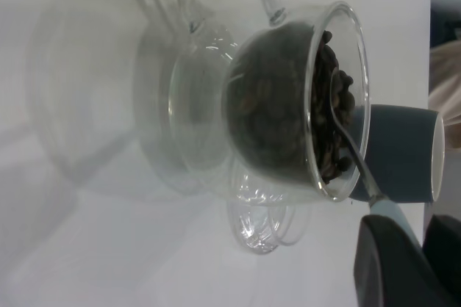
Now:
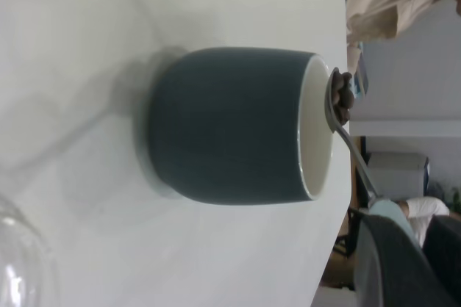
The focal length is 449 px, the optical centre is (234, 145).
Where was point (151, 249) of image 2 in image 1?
[317, 224]
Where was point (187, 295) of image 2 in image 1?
[326, 271]
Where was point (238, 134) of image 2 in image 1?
[392, 150]
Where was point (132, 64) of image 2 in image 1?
hidden
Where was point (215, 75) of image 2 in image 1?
[377, 117]
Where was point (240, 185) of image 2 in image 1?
[388, 183]
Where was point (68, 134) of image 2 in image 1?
hidden
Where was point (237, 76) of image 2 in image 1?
[392, 118]
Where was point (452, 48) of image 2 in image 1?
out of view
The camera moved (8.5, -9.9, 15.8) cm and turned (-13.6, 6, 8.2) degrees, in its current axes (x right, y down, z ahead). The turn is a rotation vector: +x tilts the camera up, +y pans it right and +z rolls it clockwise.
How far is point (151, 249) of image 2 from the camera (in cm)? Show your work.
Match in image 1: (317, 224)
Lens distortion: small
Corrected for the turn = (317, 224) rotated by (13.6, -6, -8.2) degrees = (271, 108)
Parallax in y = 108 - 249 = -141 px
Pixels from centre = 108 - 145 = -37 px
Depth = (focal length * move down - pixels from centre * move ahead) / parallax = (449 * (-9.9) - (-37) * 15.8) / (-141) = (-4445.1 - (-584.6)) / (-141) = -3860.5 / (-141) = 27.4 cm
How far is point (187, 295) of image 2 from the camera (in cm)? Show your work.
Match in image 1: (326, 271)
Lens distortion: small
Corrected for the turn = (326, 271) rotated by (13.6, -6, -8.2) degrees = (284, 150)
Parallax in y = 150 - 295 = -145 px
Pixels from centre = 150 - 145 = 5 px
Depth = (focal length * move down - pixels from centre * move ahead) / parallax = (449 * (-9.9) - 5 * 15.8) / (-145) = (-4445.1 - 79) / (-145) = -4524.1 / (-145) = 31.2 cm
